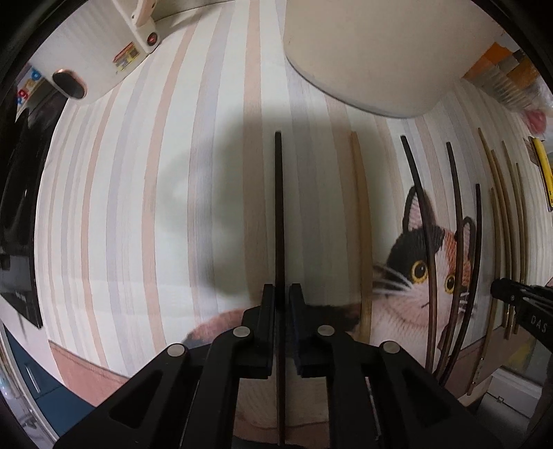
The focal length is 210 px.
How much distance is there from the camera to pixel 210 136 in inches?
5.01

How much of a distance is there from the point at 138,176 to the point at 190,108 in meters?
0.064

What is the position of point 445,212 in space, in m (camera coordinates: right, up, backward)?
(0.128, 0.016, -0.126)

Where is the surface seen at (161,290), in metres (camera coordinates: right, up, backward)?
(-0.077, -0.037, -0.120)

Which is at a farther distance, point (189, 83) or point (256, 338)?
point (189, 83)

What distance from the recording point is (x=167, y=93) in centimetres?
13.1

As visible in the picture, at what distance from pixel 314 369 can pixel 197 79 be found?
0.678 feet

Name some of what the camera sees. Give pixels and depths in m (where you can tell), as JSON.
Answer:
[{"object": "white appliance", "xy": [97, 51]}, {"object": "cream container", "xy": [362, 51]}, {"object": "dark chopstick", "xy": [279, 206], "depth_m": 0.126}]

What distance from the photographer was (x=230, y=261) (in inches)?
4.84

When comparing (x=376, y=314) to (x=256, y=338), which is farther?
(x=376, y=314)

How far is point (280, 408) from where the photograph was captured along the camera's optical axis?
0.120 meters

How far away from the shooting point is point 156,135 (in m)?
0.128

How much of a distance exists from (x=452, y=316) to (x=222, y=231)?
0.614ft

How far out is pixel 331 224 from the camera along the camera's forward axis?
0.126m

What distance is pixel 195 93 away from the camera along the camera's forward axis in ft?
0.427

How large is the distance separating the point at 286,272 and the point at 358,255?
0.151 ft

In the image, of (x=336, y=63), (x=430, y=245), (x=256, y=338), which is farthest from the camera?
(x=430, y=245)

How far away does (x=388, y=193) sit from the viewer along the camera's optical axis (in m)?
0.125
